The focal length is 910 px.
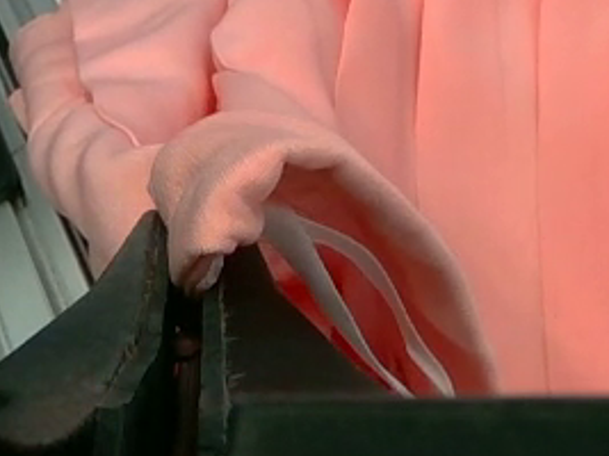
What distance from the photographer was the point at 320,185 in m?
0.138

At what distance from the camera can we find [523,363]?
0.285m

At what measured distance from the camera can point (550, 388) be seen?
0.924 ft

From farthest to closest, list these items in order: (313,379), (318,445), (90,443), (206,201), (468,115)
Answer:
(468,115) → (206,201) → (313,379) → (90,443) → (318,445)

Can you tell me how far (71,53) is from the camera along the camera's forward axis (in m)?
0.302

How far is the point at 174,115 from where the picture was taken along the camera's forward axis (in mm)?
272

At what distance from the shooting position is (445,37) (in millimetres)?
328

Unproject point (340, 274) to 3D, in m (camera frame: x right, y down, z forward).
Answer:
(0.006, 0.008, 0.166)

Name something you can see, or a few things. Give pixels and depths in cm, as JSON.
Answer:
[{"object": "skirt", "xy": [589, 19], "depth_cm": 33.4}]

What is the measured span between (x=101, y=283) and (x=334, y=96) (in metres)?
0.207

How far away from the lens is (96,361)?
0.284 feet

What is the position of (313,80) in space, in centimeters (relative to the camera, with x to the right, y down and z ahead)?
(0.3, -4.9, 29.7)

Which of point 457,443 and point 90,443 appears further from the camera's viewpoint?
point 90,443

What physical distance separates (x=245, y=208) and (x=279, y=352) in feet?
0.109

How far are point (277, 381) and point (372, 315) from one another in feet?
0.299

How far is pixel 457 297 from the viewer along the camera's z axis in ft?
0.540

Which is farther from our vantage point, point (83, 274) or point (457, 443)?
point (83, 274)

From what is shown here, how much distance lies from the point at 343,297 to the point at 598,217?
0.160 metres
